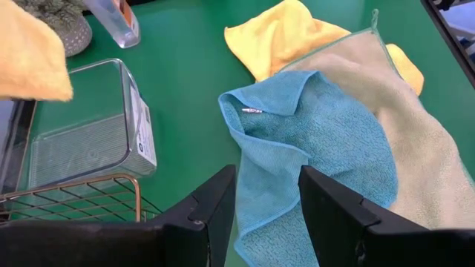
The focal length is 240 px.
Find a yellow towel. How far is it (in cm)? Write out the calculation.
Location: (33, 71)
Edge pixels: (36, 18), (36, 99)
Size in pixels = 99 - 18 = 81 px
Actual size ≈ 5.7 cm
Distance from the camera = focal length × actual size / size in pixels = 240 × 5.7 / 81 = 16.9 cm
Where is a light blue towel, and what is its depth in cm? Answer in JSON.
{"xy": [315, 129], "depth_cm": 30.6}
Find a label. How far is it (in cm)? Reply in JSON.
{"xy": [145, 145], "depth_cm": 32.9}
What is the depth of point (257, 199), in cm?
30.8
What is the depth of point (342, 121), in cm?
31.5
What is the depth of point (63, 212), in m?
0.351
